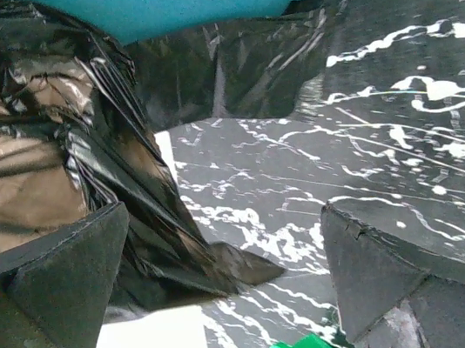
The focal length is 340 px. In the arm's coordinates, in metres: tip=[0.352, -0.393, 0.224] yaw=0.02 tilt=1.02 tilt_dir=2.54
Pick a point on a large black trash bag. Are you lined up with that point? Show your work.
Large black trash bag: pixel (50, 140)
Where the gripper would land if lowered vertically: (432, 138)
Gap right in the picture ≈ -0.110 m
Gap up in the picture ≈ 0.013 m
Picture right, in the arm's axes = (cos(yaw), sin(yaw)) = (cos(0.02), sin(0.02)) = (1.000, 0.020)
Picture up, in the arm's axes = (-sin(yaw), cos(yaw)) = (-0.020, 1.000)
Move = gap right * picture right + gap up * picture up = -0.110 * (1.000, 0.020) + 0.013 * (-0.020, 1.000) = (-0.110, 0.011) m
New position = tip + move = (0.352, -0.393) + (-0.110, 0.011) = (0.242, -0.382) m
Distance to move = sqrt((-0.110)^2 + 0.011^2) = 0.111 m
Lined up (within 0.02 m)? 0.111 >= 0.02, so no
